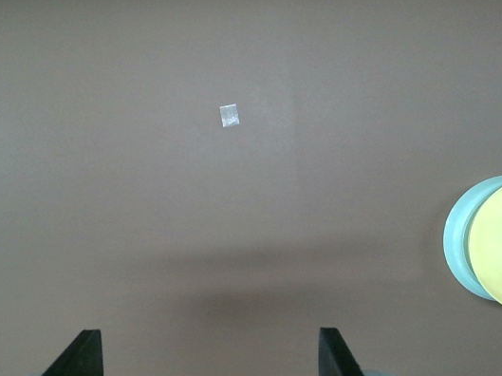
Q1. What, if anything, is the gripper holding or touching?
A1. The gripper isn't holding anything that can be seen.

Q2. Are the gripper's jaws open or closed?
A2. The gripper is open, with a wide gap between its two jaws.

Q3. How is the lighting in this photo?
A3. Rather dim, with soft shadows

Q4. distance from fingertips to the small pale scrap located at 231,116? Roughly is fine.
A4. Something like 16 inches.

